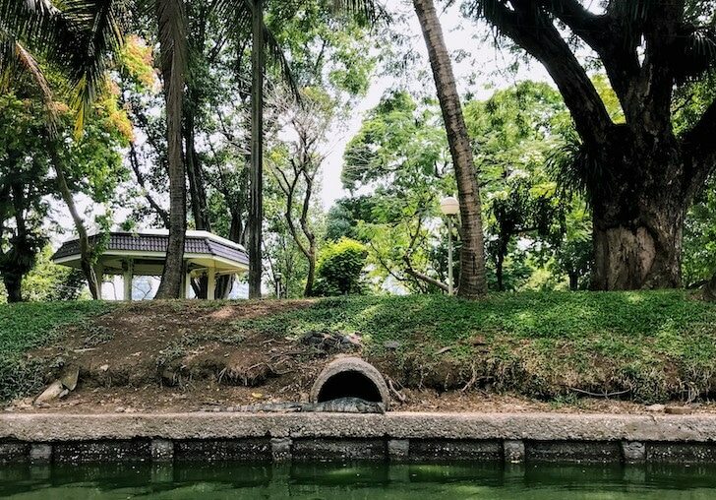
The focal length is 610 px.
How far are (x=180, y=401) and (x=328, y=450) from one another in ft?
6.35

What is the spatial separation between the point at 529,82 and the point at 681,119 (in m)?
3.57

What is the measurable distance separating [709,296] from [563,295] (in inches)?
70.2

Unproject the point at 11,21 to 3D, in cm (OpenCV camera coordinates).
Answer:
(-539, -356, 942)

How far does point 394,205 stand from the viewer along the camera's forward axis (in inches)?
751

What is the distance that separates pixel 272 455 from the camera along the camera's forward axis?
17.1 feet

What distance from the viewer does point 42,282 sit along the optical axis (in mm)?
26656

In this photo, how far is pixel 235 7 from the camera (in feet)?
36.3

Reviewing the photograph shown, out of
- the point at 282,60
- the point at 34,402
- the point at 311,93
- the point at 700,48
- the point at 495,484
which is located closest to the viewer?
the point at 495,484

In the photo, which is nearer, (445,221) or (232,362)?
(232,362)

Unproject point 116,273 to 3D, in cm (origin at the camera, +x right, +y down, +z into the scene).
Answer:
(-884, 85, 2217)

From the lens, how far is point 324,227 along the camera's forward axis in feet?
99.1

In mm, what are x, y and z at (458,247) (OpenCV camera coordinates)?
(3187, -78, 19141)

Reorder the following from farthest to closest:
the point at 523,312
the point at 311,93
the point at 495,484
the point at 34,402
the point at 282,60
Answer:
the point at 311,93
the point at 282,60
the point at 523,312
the point at 34,402
the point at 495,484

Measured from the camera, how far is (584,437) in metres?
5.11

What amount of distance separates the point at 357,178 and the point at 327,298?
16.6 metres

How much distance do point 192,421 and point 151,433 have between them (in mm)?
360

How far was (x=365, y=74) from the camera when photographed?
1800 cm

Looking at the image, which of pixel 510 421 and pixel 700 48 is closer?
pixel 510 421

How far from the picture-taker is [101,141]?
43.6ft

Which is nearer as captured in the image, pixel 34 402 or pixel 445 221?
pixel 34 402

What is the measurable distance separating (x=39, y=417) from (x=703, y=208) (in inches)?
618

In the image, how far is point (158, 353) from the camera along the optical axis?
7000 millimetres
